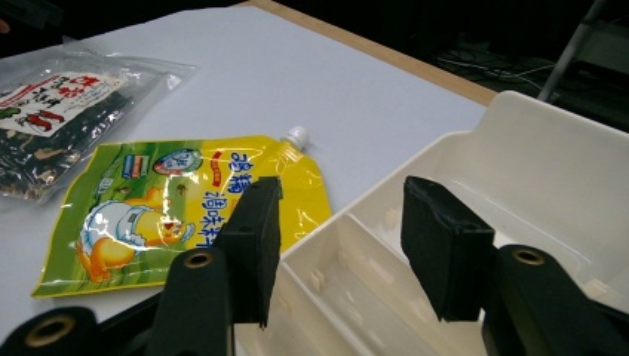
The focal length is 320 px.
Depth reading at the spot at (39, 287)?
8.2 inches.
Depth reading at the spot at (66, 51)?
18.5 inches.
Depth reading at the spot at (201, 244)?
9.0 inches.
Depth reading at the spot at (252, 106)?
14.7 inches.
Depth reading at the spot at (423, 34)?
63.1 inches.
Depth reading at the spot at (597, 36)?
49.0 inches.
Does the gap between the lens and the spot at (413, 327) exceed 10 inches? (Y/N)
N.
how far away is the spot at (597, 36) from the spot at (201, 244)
65.7 inches.
